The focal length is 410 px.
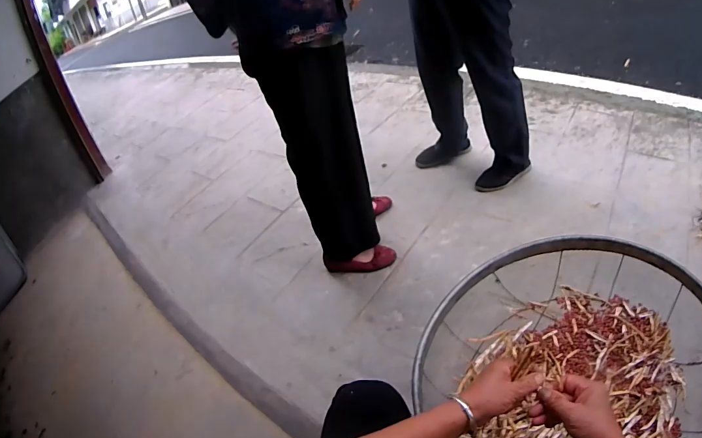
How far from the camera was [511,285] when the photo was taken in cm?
111.8

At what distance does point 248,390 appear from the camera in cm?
113.1

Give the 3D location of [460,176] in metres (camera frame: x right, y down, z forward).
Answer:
(0.429, -0.164, 1.544)

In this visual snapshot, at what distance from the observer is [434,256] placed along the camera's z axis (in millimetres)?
1288

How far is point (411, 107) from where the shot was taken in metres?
2.045

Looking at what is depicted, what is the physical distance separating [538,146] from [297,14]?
1.225 meters

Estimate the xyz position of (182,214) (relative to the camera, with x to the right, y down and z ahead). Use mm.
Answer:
(-825, -8, 1852)

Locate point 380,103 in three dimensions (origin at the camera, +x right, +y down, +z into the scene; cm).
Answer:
(15.4, -64.1, 219.0)

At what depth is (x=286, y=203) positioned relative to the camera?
174.3 cm

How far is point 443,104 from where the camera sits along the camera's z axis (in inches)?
54.49

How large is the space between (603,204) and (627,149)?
0.407m

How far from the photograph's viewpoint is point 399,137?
1.864m

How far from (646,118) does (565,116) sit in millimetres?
418

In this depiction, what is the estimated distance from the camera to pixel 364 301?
4.029 feet

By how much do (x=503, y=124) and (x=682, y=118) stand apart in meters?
1.085

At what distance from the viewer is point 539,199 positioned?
4.377ft
